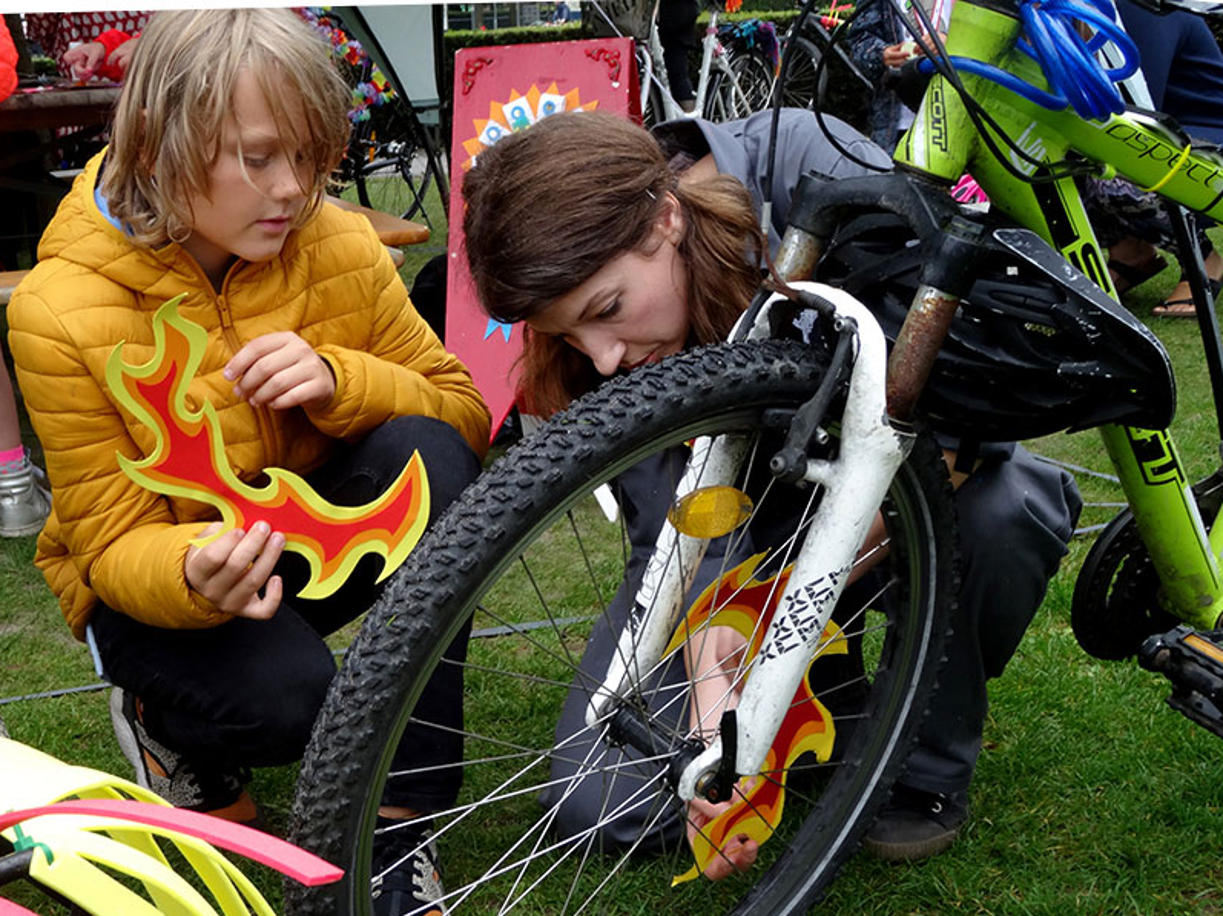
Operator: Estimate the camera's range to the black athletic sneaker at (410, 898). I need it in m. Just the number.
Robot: 1.85
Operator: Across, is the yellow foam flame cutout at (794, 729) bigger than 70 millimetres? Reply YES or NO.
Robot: YES
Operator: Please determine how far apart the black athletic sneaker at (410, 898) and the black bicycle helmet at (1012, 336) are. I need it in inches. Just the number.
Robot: 28
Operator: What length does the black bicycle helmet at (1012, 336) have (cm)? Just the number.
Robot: 30
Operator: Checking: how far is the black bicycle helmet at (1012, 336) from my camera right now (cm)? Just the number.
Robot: 163
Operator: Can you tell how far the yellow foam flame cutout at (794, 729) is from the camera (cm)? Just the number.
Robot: 181
